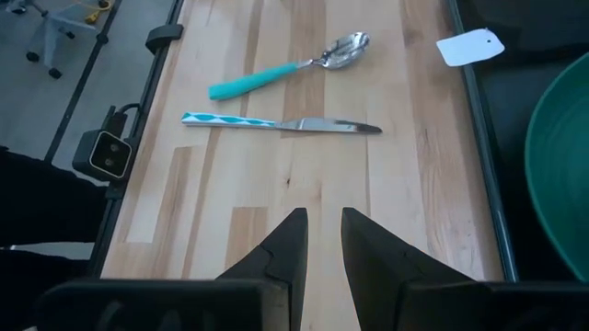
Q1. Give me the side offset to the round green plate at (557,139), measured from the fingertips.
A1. For the round green plate: 7.6 inches to the right.

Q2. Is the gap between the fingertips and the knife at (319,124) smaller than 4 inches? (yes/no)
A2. No

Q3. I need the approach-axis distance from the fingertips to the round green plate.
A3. 5.1 inches ahead.

